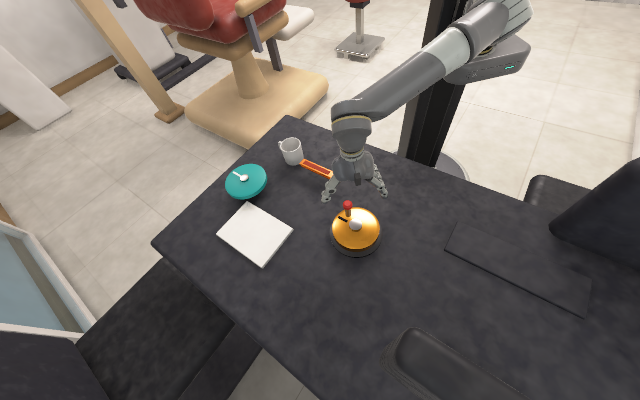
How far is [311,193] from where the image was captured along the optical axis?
3.398ft

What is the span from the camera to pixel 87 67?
11.762 feet

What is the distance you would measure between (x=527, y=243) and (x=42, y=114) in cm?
467.5

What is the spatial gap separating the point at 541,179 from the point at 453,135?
1086mm

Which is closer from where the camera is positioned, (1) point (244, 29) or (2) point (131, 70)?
(1) point (244, 29)

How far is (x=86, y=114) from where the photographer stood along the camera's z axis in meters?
3.108

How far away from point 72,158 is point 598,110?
16.354ft

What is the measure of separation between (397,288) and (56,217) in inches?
115.18

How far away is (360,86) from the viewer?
270.8 centimetres

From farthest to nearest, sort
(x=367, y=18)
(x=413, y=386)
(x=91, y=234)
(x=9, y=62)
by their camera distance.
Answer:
(x=367, y=18) > (x=9, y=62) > (x=91, y=234) > (x=413, y=386)

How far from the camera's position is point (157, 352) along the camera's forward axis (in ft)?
3.142

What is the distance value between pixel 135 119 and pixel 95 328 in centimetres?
266.6

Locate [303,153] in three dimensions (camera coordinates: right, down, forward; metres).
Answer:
(-0.077, -0.217, 1.171)

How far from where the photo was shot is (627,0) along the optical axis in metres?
2.934

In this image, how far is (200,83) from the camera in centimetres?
317.7

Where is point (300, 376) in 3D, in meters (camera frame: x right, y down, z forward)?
(-0.054, 0.489, 0.693)

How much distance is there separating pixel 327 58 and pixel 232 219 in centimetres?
284.7

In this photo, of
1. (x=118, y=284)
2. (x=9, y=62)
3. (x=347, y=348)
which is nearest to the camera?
(x=347, y=348)

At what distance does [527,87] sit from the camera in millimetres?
2363

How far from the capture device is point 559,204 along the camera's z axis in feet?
3.554

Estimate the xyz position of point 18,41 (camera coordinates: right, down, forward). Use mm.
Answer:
(-3617, -1902, 3004)

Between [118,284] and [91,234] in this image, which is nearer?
[118,284]

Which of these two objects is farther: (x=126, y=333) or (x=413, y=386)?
(x=126, y=333)
